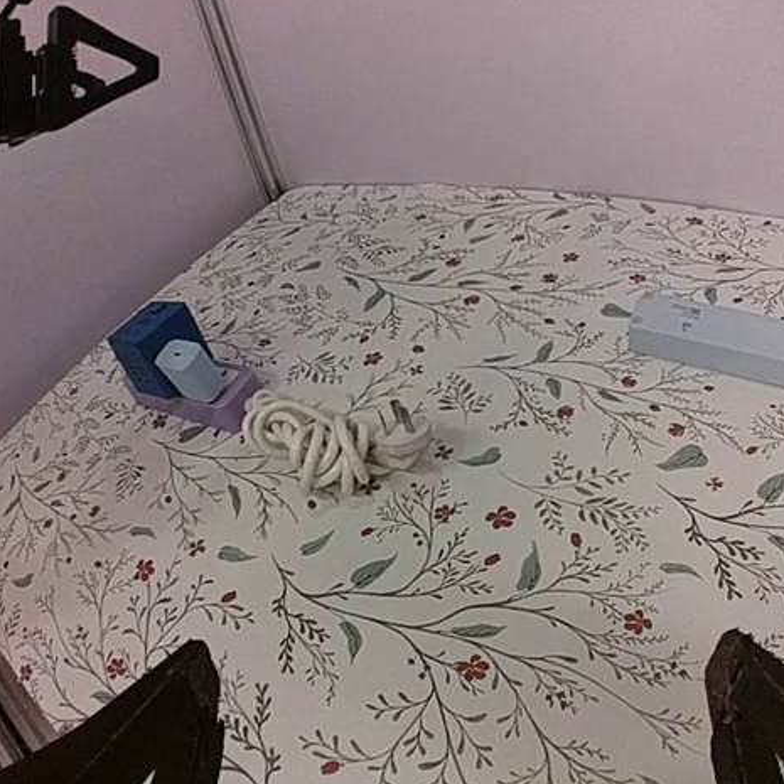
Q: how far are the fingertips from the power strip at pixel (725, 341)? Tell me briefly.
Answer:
About 34.5 cm.
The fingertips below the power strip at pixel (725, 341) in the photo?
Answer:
Yes.
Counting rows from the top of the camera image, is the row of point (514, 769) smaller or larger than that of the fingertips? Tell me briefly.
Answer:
The row number is larger for point (514, 769).
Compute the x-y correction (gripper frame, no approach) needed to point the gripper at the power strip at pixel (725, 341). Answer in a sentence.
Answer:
Move 18.9 cm to the right and 4.3 cm down.
